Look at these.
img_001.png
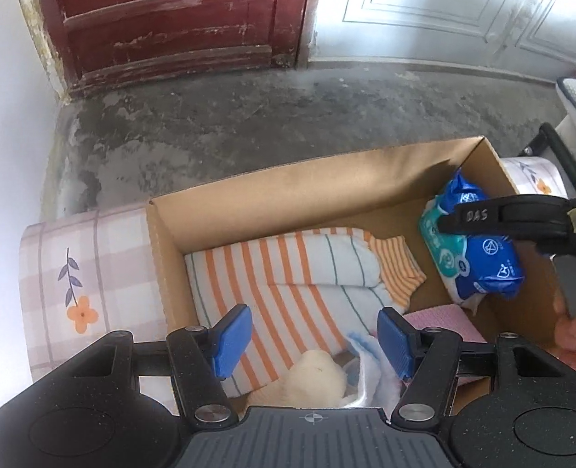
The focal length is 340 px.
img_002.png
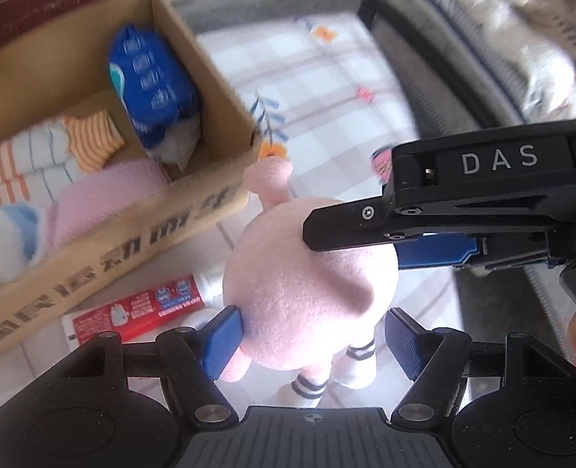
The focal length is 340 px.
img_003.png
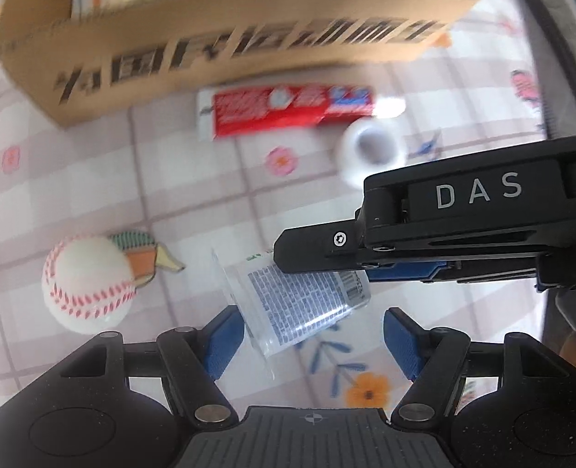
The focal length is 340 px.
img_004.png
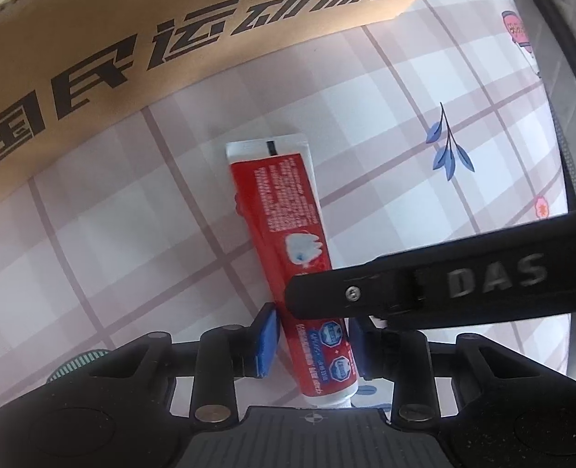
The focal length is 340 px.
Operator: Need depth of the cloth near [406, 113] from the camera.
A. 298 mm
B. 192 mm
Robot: B
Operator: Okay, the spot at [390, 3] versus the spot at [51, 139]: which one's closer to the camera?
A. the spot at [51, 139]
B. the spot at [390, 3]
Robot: A
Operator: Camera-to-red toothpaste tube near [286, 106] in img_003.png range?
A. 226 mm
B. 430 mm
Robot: A
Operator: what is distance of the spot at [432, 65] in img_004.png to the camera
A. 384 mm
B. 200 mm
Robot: B
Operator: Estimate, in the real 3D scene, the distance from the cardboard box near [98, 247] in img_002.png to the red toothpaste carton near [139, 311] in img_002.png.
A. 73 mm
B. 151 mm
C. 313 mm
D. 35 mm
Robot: A
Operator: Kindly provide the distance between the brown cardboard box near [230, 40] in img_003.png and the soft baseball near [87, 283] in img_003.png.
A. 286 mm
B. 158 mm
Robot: B
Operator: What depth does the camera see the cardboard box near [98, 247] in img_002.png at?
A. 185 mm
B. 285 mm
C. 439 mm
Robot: A
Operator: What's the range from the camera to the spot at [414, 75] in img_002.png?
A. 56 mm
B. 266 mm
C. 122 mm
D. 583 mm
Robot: D
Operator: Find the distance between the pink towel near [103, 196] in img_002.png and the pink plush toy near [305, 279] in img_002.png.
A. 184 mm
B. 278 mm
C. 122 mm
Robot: A
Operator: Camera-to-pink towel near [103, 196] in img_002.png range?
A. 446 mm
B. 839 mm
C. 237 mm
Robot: C
